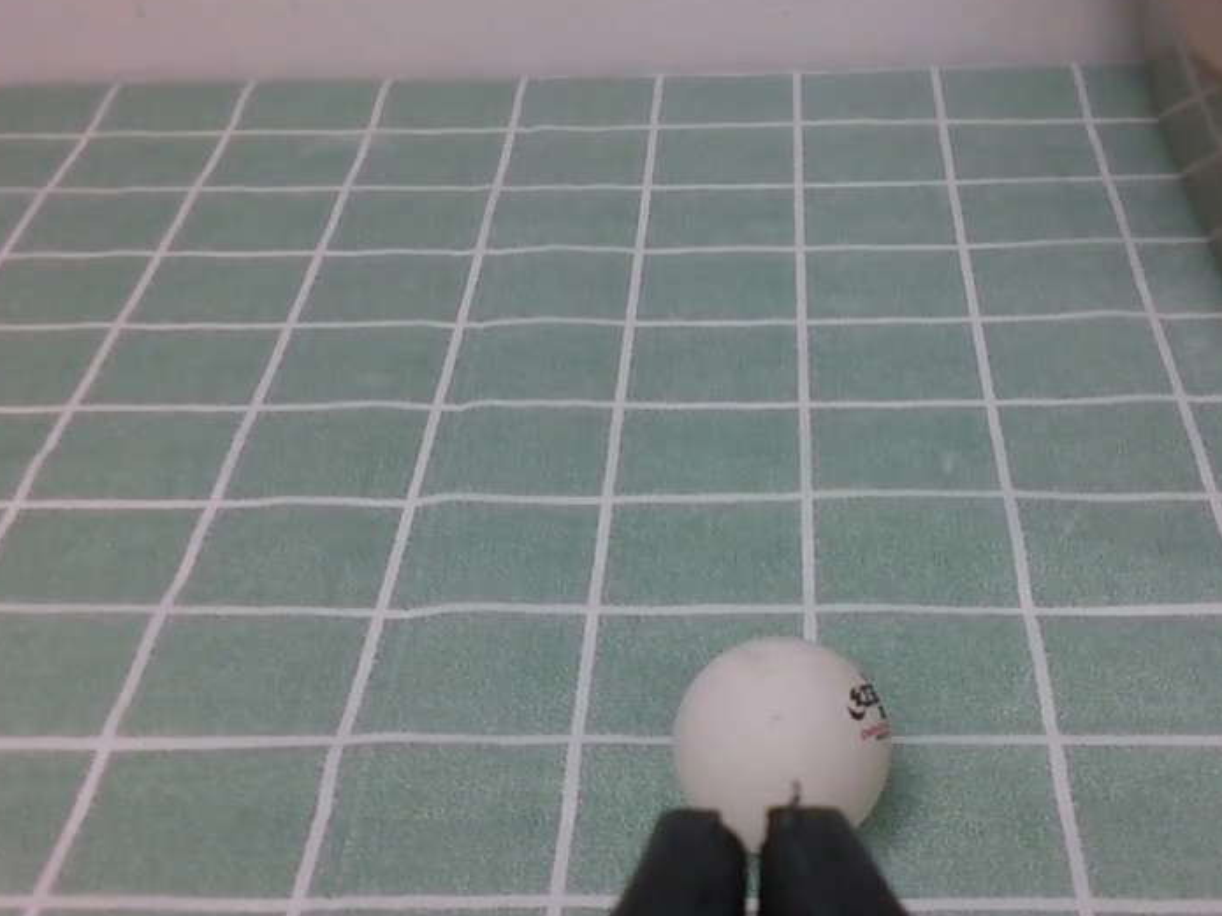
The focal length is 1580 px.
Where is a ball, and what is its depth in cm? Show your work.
Location: (783, 714)
Edges: (676, 766), (885, 711)
Span in the image = √((885 - 676)² + (766 - 711)²) = 216 px
Real span ≈ 3.8 cm
Distance from the camera = focal length · real span / span in the image = 1580 · 3.8 / 216 = 27.8 cm
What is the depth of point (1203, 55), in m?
0.345
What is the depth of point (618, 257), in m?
0.446
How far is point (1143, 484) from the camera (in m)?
0.361
